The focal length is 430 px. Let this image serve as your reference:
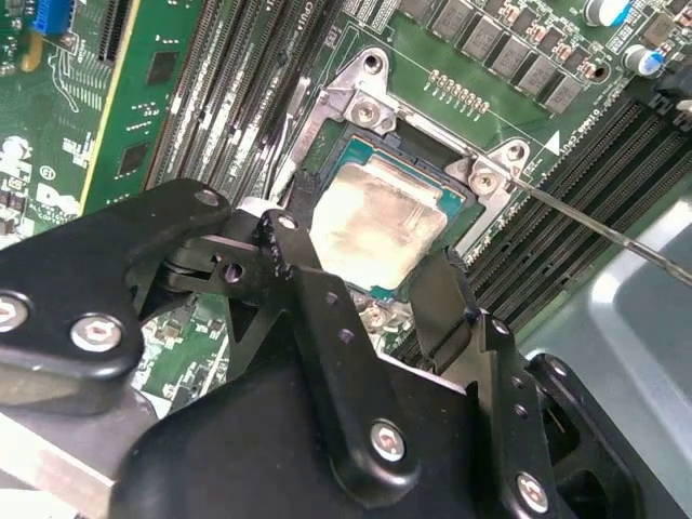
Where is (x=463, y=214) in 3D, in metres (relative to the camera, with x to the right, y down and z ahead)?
(0.043, -0.016, 0.156)

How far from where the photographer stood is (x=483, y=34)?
0.388ft

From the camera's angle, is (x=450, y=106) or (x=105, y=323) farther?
(x=450, y=106)

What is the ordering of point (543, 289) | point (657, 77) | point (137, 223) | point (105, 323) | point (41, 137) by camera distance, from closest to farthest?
1. point (105, 323)
2. point (137, 223)
3. point (657, 77)
4. point (41, 137)
5. point (543, 289)

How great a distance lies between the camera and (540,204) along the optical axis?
15.0cm

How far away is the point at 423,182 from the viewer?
0.477 ft

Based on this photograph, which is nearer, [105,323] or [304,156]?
[105,323]

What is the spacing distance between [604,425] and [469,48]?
0.342 ft

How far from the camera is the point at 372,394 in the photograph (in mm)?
69

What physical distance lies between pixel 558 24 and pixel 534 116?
2.6 centimetres

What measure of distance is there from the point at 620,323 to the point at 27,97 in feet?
0.717

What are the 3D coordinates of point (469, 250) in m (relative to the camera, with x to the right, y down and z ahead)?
(0.048, -0.003, 0.165)

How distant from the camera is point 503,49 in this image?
0.398 feet

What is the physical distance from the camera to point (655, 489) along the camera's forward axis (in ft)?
0.277

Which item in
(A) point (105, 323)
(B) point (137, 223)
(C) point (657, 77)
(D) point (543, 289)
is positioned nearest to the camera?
(A) point (105, 323)

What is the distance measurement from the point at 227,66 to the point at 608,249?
0.151 meters

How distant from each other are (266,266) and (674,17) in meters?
0.134

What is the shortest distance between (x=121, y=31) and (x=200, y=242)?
0.229 feet

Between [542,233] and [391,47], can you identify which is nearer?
[391,47]

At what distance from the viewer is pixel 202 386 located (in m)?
0.213

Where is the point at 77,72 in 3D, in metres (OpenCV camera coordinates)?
(-0.083, -0.058, 0.133)

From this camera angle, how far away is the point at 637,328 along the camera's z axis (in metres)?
0.150

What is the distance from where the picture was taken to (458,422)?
8.3 cm
